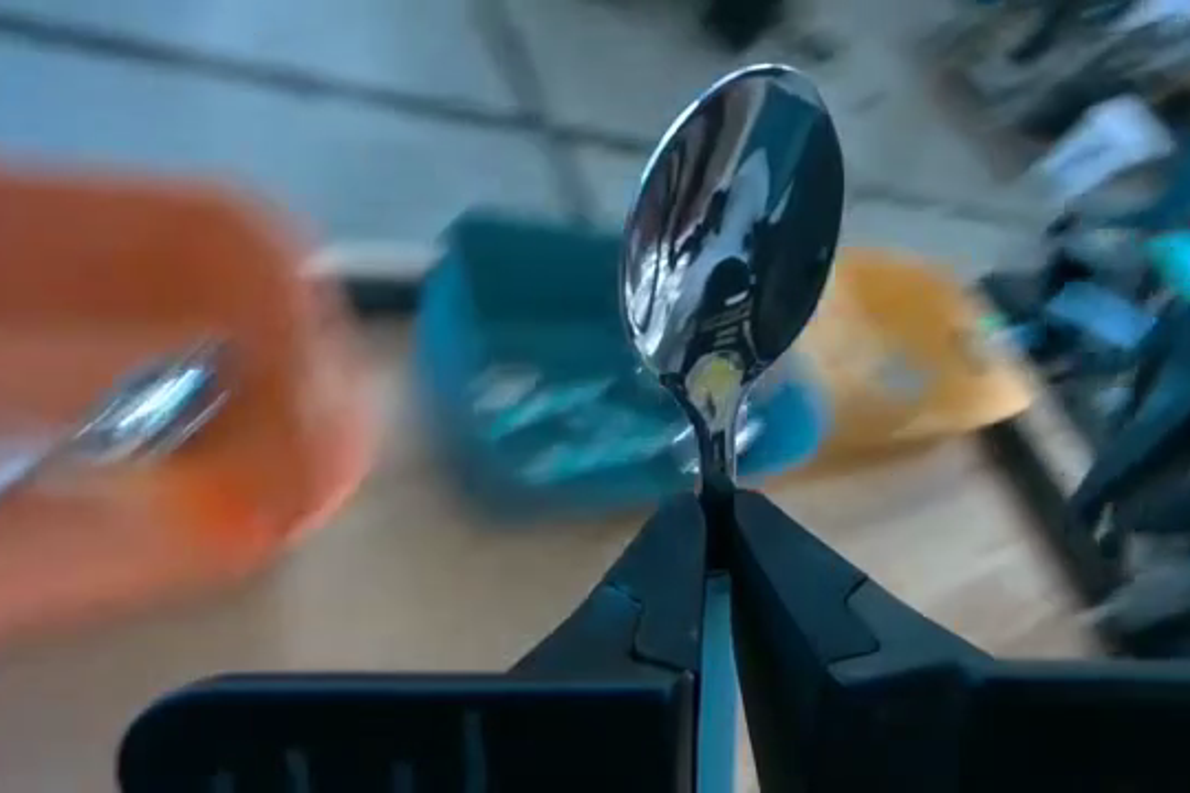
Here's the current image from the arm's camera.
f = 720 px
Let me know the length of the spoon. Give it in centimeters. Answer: 5.1
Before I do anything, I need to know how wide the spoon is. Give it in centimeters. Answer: 3.2
